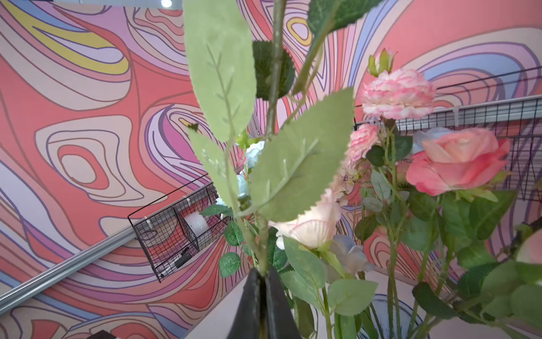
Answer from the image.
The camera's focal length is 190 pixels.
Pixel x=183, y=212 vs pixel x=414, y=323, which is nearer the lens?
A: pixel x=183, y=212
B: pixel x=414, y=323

B: pixel x=414, y=323

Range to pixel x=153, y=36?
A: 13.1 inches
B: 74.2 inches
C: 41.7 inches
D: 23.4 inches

D: 23.4 inches

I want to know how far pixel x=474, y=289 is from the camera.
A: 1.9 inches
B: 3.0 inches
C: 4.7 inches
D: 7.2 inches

D: 7.2 inches

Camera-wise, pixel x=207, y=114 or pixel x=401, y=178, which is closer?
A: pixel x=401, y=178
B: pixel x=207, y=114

B: pixel x=207, y=114

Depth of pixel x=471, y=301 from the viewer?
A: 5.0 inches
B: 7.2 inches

B: 7.2 inches

